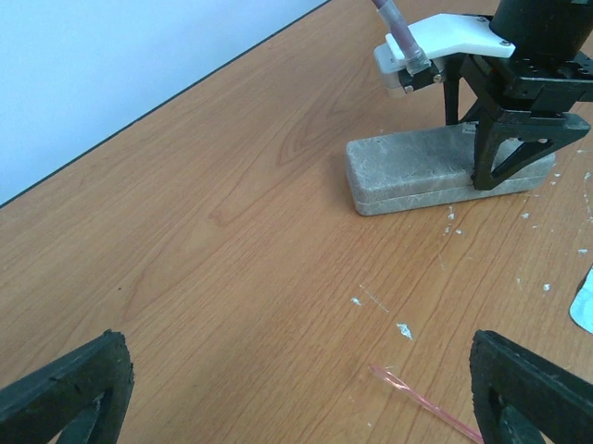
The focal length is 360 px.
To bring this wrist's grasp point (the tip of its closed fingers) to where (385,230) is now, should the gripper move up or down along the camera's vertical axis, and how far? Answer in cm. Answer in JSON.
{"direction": "up", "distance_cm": 2.8}

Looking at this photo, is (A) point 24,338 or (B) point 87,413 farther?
(A) point 24,338

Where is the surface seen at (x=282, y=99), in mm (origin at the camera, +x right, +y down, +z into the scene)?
(-14, -151, 442)

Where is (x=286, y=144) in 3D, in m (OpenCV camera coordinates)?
(-0.007, -0.083, 0.385)

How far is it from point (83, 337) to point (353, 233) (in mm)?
220

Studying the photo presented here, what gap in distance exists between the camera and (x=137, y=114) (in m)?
0.47

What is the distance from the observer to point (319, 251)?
29.4cm

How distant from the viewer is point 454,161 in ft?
0.96

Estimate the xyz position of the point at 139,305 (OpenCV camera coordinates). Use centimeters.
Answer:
(-11.7, 6.3, 27.5)

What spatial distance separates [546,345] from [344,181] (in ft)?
0.65

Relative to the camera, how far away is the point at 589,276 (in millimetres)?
258

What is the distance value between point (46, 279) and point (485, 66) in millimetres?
370

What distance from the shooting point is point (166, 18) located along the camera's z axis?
0.45 metres

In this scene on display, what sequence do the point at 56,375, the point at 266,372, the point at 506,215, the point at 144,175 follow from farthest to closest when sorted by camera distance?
1. the point at 144,175
2. the point at 506,215
3. the point at 266,372
4. the point at 56,375

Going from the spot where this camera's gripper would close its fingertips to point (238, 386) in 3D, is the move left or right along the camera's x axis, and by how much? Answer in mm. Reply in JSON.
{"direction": "left", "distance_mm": 36}

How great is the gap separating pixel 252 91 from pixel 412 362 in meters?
0.37

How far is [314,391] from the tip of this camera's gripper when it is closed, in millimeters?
149

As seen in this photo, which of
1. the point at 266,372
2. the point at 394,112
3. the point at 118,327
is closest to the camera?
the point at 266,372

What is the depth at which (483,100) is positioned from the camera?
0.787ft

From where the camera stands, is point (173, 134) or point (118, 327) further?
point (173, 134)

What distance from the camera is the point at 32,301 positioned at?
285 mm

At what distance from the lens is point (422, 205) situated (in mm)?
306

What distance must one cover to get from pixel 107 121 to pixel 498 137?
428mm

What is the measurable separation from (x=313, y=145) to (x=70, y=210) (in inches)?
9.78

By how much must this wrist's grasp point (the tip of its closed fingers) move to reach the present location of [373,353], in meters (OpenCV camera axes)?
(0.051, 0.051, 0.142)

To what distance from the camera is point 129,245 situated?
0.31m
